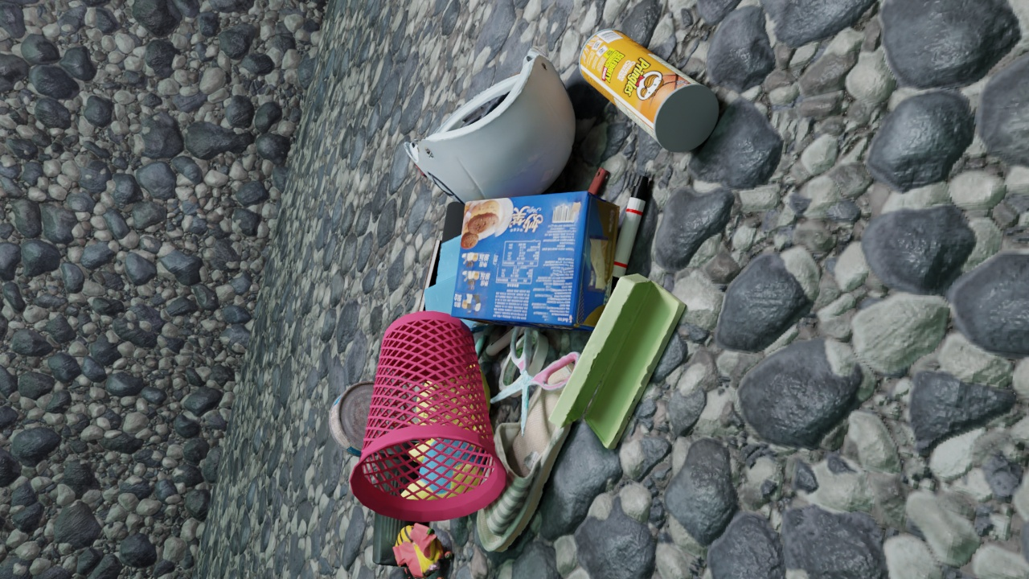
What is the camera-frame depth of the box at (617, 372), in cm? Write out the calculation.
Opposite edges: (637, 274), (561, 426)
Physical size across the line of sight ~ 18.9 cm
Size in pixels = sqrt((637 - 561)**2 + (426 - 274)**2) = 170 px
Focal length ~ 740 px
Depth = focal length * physical size / size in pixels = 740 * 18.9 / 170 = 82.3 cm
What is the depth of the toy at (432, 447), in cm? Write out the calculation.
Opposite edges: (490, 403), (401, 495)
Physical size across the line of sight ~ 18.7 cm
Size in pixels = sqrt((490 - 401)**2 + (495 - 403)**2) = 128 px
Depth = focal length * physical size / size in pixels = 740 * 18.7 / 128 = 108.1 cm
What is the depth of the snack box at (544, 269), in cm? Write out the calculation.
Opposite edges: (457, 260), (613, 260)
Physical size across the line of sight ~ 19.1 cm
Size in pixels = 613 - 457 = 156 px
Depth = focal length * physical size / size in pixels = 740 * 19.1 / 156 = 90.6 cm
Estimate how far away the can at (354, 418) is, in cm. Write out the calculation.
Opposite edges: (365, 381), (351, 454)
Physical size across the line of sight ~ 13.4 cm
Size in pixels = sqrt((365 - 351)**2 + (454 - 381)**2) = 74 px
Depth = focal length * physical size / size in pixels = 740 * 13.4 / 74 = 134.0 cm
